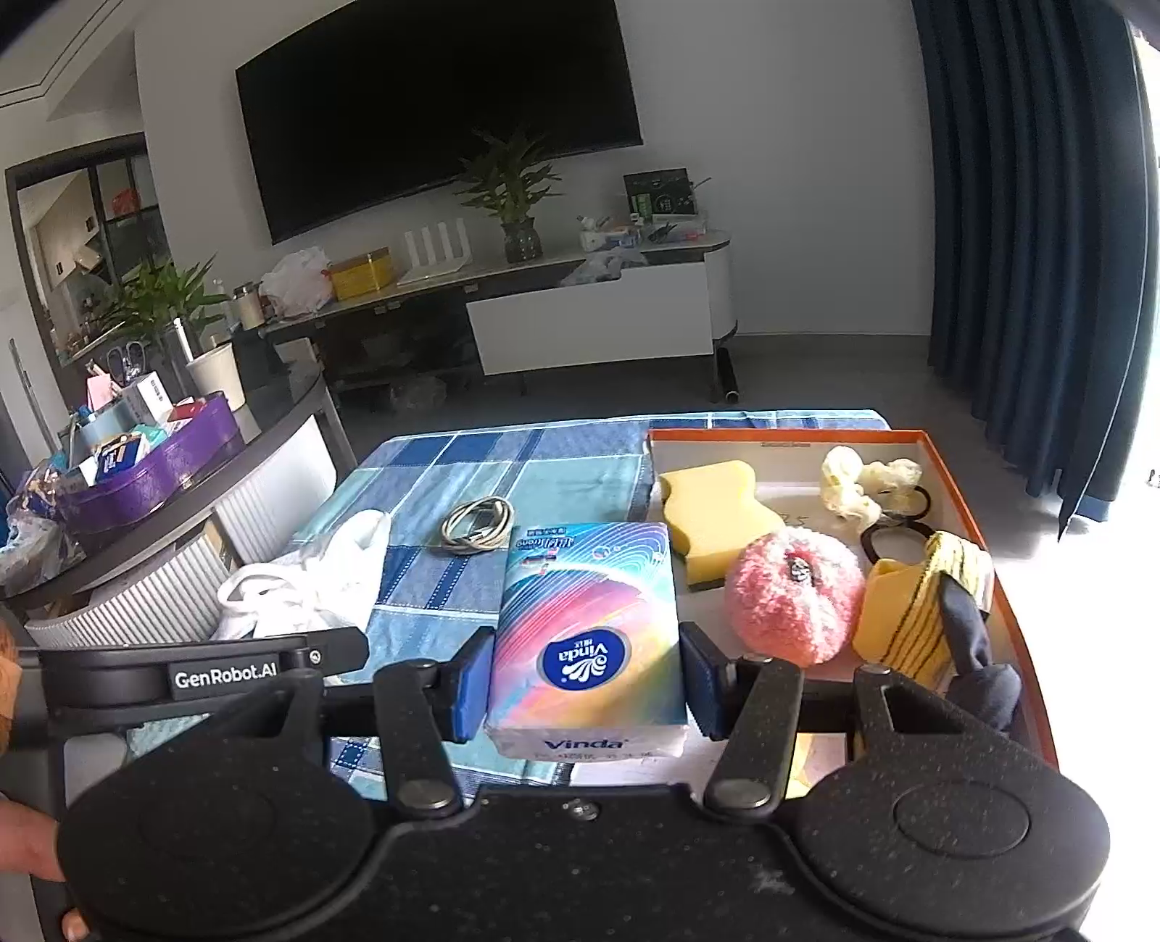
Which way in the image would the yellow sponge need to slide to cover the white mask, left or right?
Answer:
Left.
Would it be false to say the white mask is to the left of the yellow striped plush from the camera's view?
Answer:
No.
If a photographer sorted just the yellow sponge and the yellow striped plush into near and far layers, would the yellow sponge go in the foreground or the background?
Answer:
The background.
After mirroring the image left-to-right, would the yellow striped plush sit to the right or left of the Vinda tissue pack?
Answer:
Left.
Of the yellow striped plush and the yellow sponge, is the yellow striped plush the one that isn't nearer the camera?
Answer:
No.
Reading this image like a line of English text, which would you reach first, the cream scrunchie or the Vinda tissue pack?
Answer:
The Vinda tissue pack.
